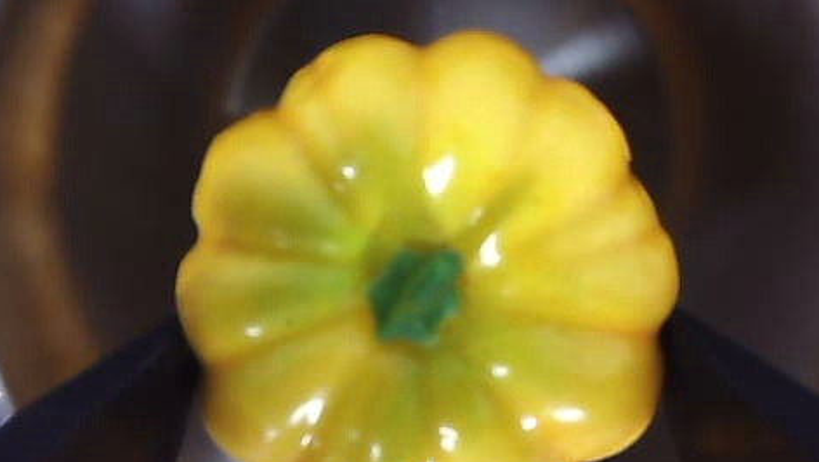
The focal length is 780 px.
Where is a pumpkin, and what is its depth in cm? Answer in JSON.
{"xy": [431, 283], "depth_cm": 9.6}
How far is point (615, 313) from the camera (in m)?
0.100
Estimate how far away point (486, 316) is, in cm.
10.0
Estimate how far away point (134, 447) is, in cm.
10.0
